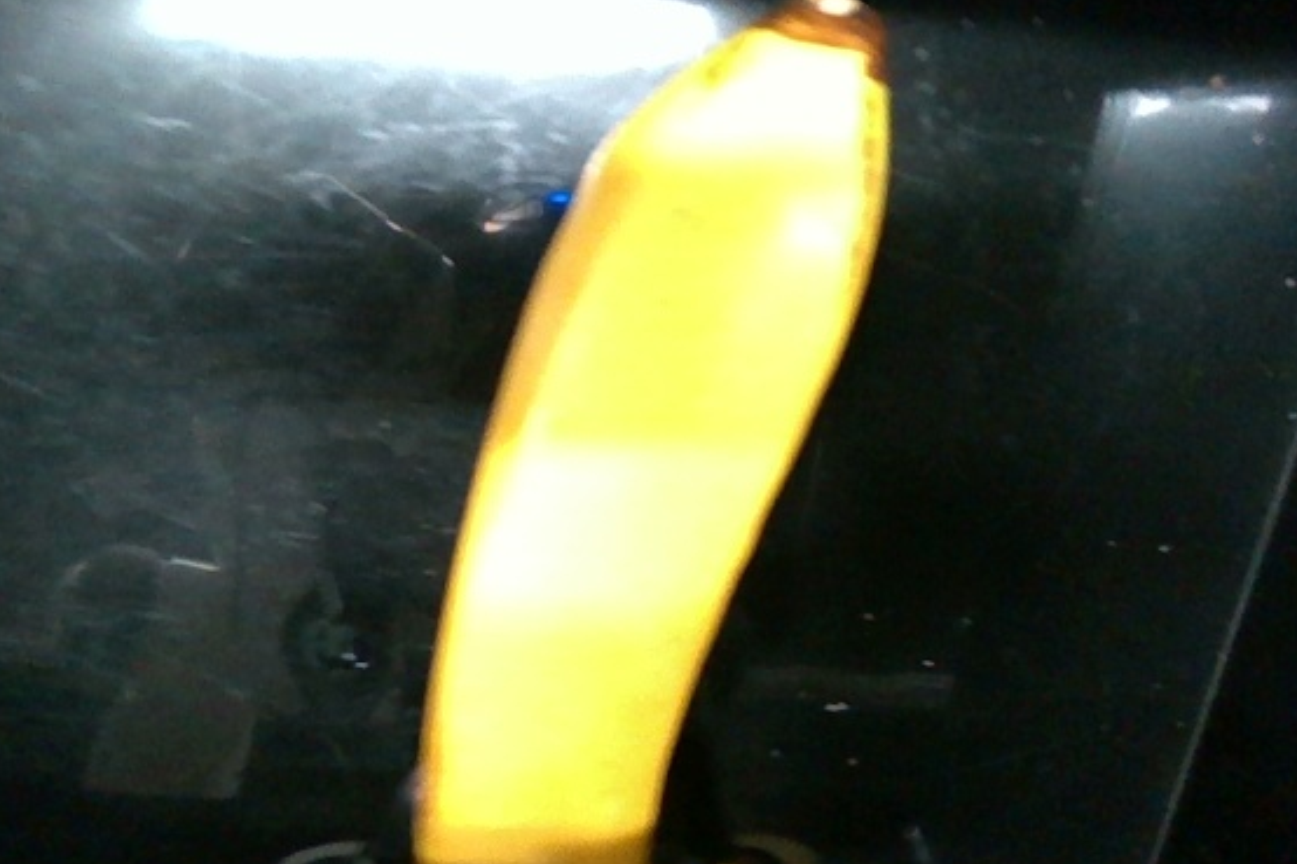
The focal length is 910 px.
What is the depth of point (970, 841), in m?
0.161
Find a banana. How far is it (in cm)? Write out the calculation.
Position in the image: (663, 469)
Opposite edges: (481, 455), (757, 536)
Apparent span = sqrt((757 - 481)^2 + (536 - 455)^2) = 288 px
True span: about 3.3 cm
Depth = focal length * true span / apparent span = 910 * 3.3 / 288 = 10.4 cm
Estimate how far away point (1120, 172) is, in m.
0.124
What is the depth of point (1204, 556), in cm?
14.3
